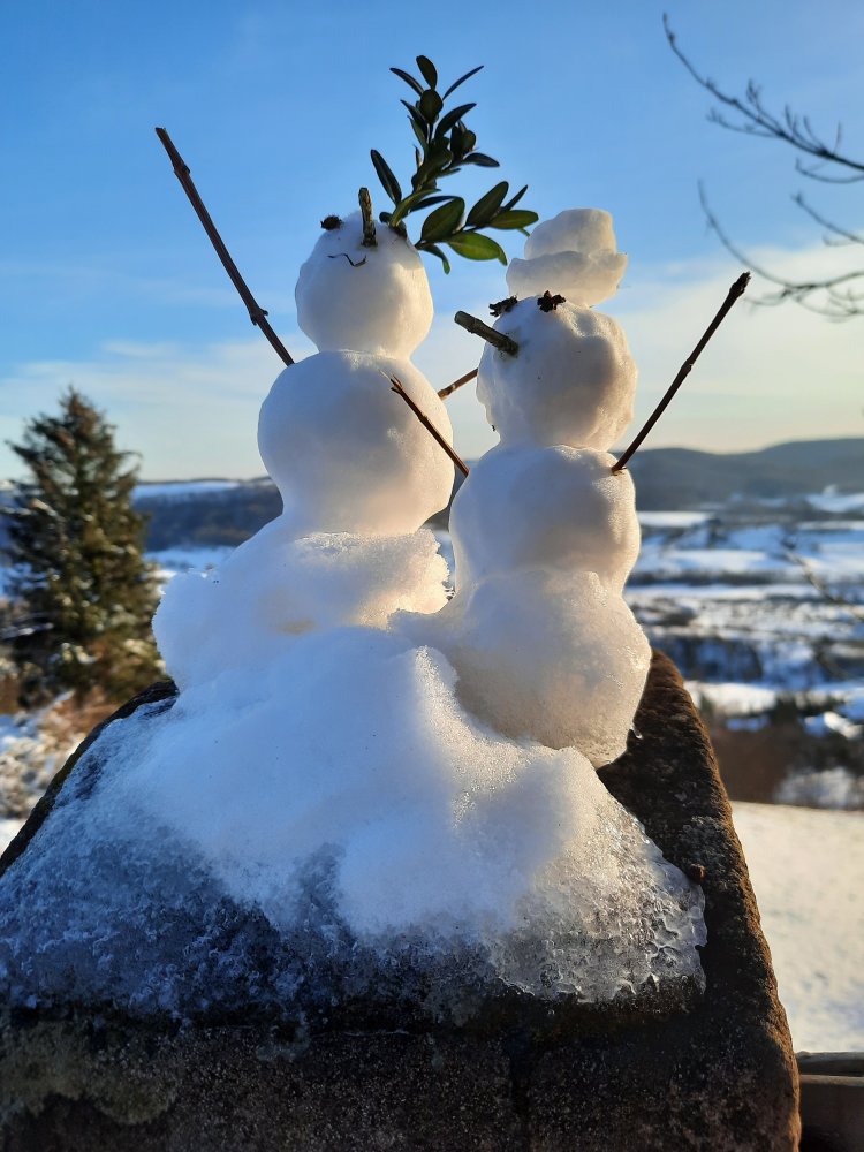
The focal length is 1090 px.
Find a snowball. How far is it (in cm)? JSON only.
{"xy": [292, 596], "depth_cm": 40.9}
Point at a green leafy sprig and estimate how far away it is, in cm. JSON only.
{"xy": [442, 163], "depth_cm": 43.0}
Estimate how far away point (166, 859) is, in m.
0.363
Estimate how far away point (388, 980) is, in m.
0.334
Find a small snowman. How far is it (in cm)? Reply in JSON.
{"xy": [348, 425], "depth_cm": 41.8}
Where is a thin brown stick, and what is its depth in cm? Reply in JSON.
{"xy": [220, 248], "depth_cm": 46.0}
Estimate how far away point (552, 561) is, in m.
0.391
